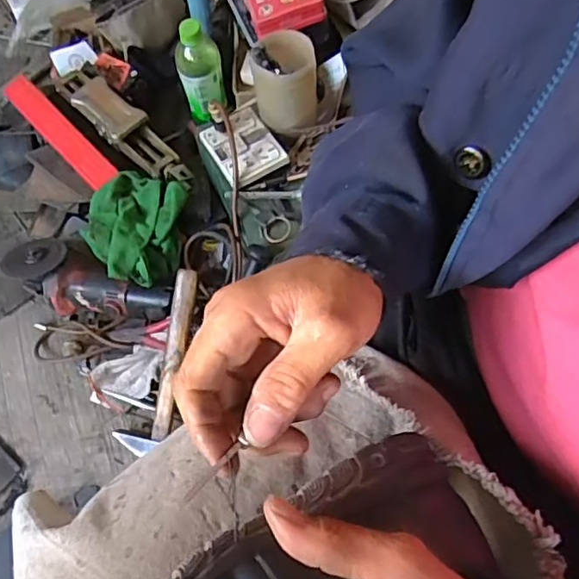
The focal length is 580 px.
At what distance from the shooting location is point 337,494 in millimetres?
283

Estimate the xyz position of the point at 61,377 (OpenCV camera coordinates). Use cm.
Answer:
(-33.1, 12.8, 81.1)

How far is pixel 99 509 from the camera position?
1.131ft

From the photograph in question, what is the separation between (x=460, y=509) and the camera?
0.969ft

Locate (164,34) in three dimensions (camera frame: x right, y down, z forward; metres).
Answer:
(-0.215, -0.433, 0.983)

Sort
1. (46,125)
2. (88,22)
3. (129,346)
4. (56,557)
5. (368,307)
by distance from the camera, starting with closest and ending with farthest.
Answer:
1. (368,307)
2. (56,557)
3. (129,346)
4. (46,125)
5. (88,22)

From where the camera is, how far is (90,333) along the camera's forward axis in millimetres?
822

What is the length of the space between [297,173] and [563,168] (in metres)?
0.557

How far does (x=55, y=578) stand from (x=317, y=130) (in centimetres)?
61.6

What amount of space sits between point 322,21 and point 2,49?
0.646 m

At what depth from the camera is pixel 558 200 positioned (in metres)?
0.232

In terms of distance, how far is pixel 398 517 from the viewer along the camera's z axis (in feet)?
0.925

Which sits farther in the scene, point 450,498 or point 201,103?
point 201,103

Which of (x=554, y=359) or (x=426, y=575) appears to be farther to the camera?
(x=554, y=359)

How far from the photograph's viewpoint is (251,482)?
0.337 m

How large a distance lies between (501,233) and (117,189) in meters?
0.656

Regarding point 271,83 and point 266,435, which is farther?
point 271,83

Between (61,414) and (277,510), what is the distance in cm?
62.4

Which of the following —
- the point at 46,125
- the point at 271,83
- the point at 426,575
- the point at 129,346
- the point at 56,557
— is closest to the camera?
the point at 426,575

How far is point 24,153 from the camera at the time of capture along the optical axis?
0.909 meters

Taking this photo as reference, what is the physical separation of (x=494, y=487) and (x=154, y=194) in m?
0.635

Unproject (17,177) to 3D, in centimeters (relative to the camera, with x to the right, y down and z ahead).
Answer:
(-43.5, -17.8, 90.0)

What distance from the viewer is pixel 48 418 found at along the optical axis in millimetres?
780
